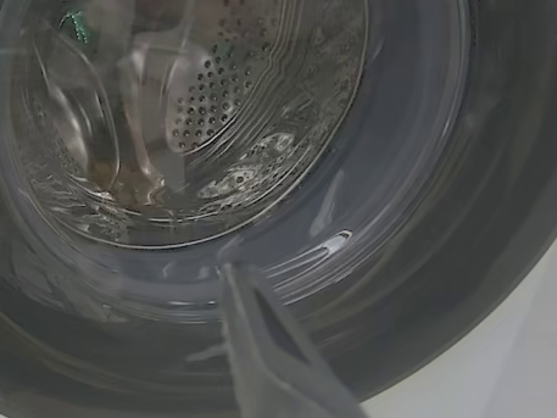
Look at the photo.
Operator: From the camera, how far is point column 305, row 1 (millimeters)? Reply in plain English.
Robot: It's roughly 423 mm from the lens.
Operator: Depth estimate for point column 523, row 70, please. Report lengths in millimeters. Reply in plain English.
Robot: About 440 mm from the camera.
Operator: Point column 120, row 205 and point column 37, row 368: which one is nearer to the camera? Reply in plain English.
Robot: Point column 37, row 368 is in front.
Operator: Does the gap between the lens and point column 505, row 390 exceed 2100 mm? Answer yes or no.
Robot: No
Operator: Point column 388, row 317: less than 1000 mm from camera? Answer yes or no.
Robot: Yes
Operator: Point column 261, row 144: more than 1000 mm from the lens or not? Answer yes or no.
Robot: No
